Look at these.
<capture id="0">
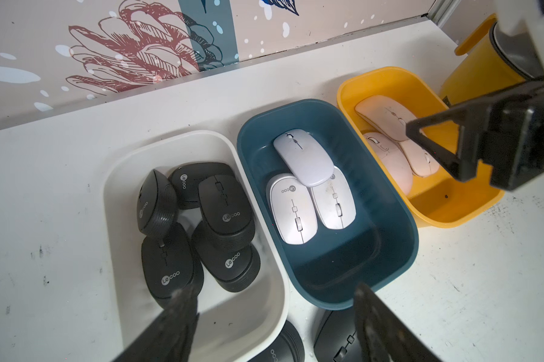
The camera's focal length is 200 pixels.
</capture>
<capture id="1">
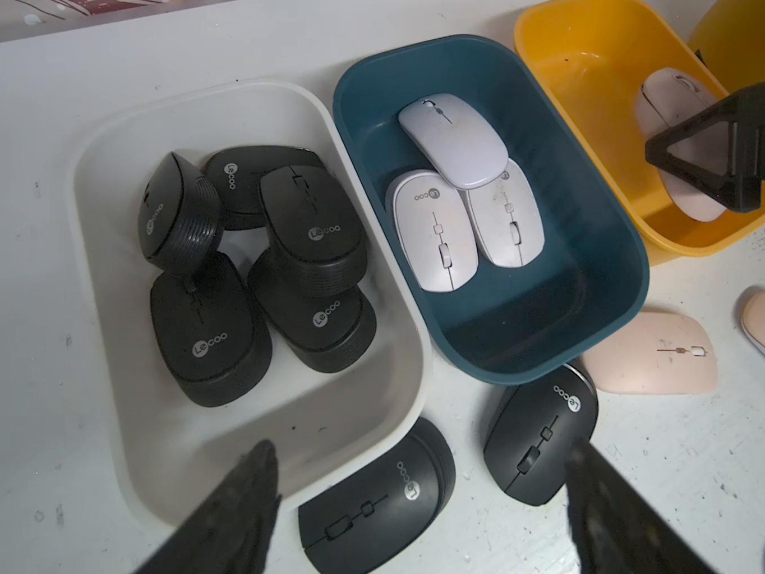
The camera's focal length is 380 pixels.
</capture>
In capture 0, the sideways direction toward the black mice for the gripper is left.
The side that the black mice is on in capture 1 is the left.
